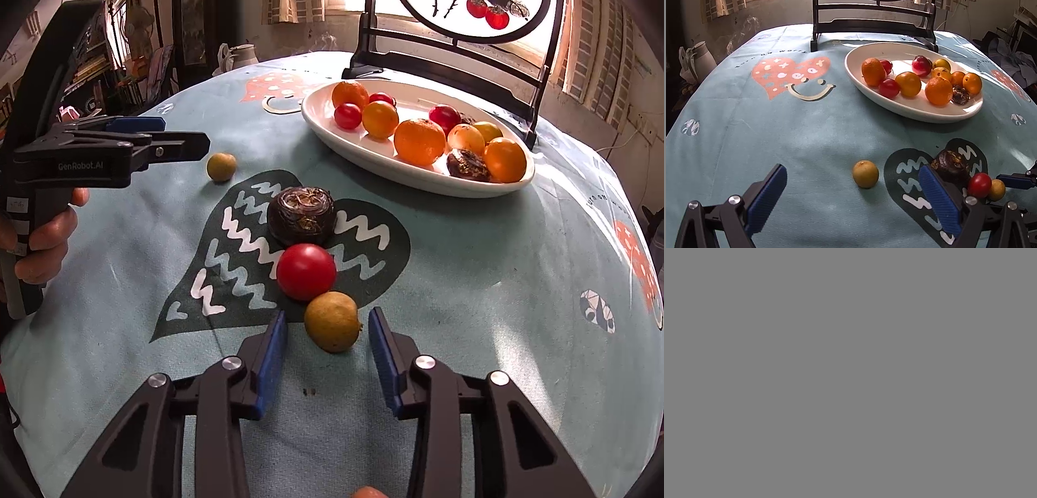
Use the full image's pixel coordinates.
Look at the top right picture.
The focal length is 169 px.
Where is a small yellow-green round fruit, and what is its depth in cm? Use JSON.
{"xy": [865, 174], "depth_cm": 14.6}
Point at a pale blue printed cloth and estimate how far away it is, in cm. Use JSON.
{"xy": [748, 151], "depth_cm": 16.8}
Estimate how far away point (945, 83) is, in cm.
22.1
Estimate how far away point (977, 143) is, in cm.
19.4
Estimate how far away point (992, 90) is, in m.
0.290
